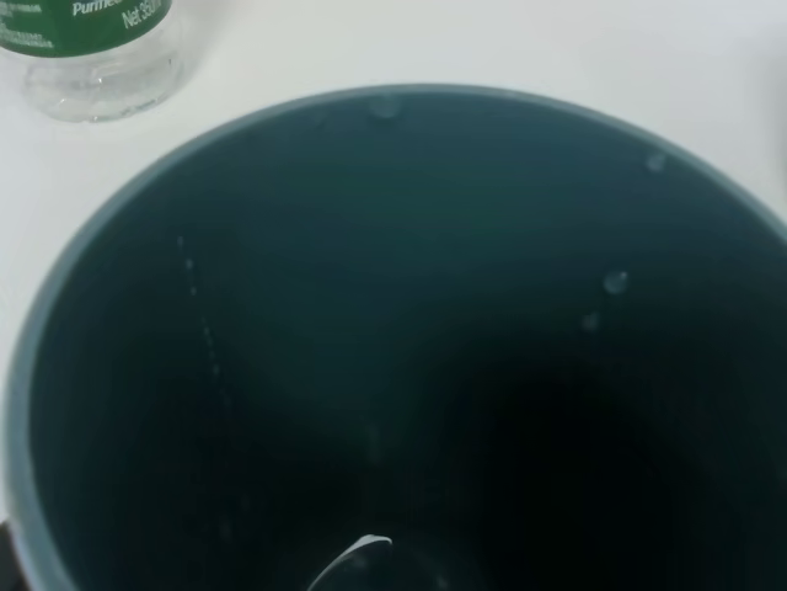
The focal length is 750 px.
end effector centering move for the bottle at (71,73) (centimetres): 9.9 left / 4.7 up
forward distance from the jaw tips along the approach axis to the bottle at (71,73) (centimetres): 14.8
